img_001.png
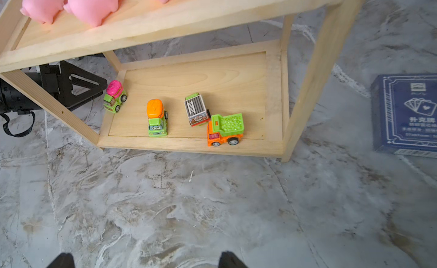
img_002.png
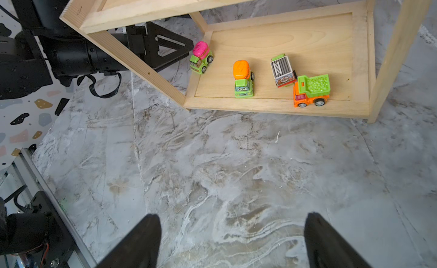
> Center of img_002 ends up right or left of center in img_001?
left
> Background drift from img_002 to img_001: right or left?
left
